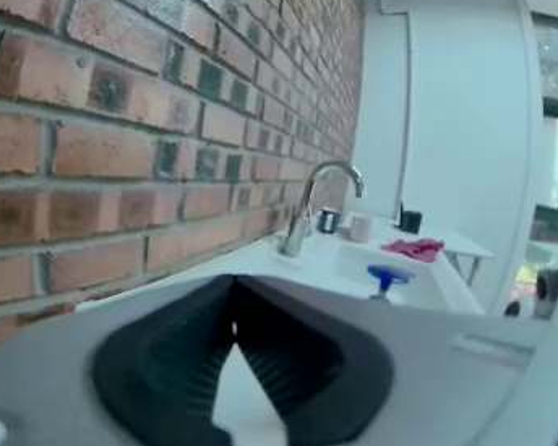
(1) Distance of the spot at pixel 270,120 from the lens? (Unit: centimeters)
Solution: It's about 48.0 cm away.
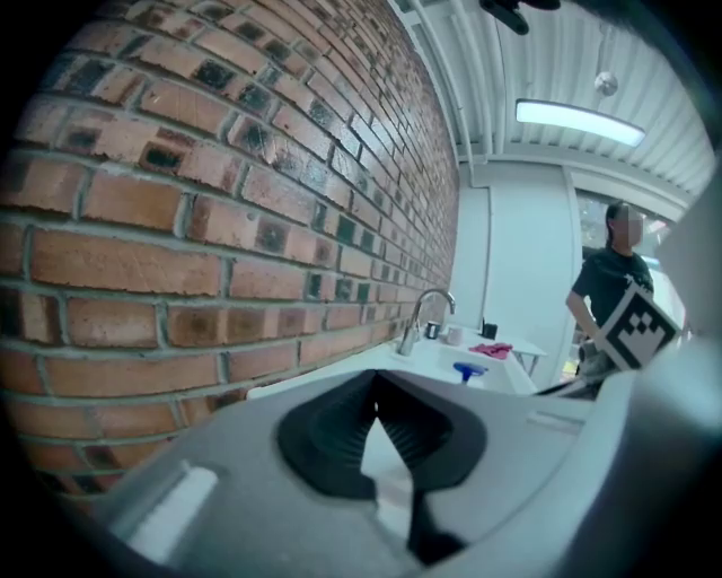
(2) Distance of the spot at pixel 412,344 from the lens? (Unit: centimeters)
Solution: It's about 57.9 cm away.
